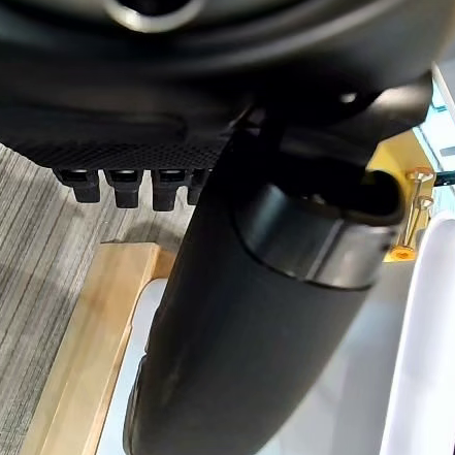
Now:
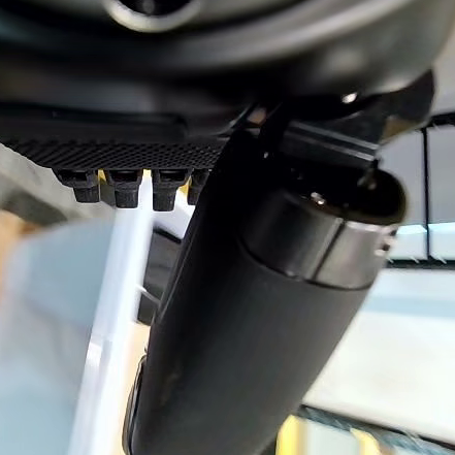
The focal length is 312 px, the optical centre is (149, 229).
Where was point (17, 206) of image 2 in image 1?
[155, 235]
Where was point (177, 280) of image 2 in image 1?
on the gripper
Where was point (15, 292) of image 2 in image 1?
hidden
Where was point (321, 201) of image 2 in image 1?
on the gripper
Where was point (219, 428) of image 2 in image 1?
on the gripper
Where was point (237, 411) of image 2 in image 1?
on the gripper
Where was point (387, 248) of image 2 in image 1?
on the gripper
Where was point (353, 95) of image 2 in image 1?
on the gripper
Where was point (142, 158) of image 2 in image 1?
on the gripper
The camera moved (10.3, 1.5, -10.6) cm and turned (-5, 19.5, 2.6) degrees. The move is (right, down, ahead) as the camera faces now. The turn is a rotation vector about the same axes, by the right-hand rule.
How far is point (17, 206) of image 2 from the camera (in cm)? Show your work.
Same point in image 1: (155, 235)
Lens distortion: small
With the camera's turn undone = (155, 235) rotated by (5, -19.5, -2.6) degrees = (45, 209)
Parallax in x = 45 - 17 = 28 px
Pixels from centre = 45 - 149 = -104 px
Depth = (focal length * move right - pixels from centre * move ahead) / parallax = (312 * 10.3 - (-104) * (-10.6)) / 28 = (3213.6 - 1102.4) / 28 = 2111.2 / 28 = 75.4 cm
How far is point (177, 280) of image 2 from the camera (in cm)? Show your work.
Same point in image 1: it moves with the camera, so can't triangulate
Depth by eye ~ 8.1 cm
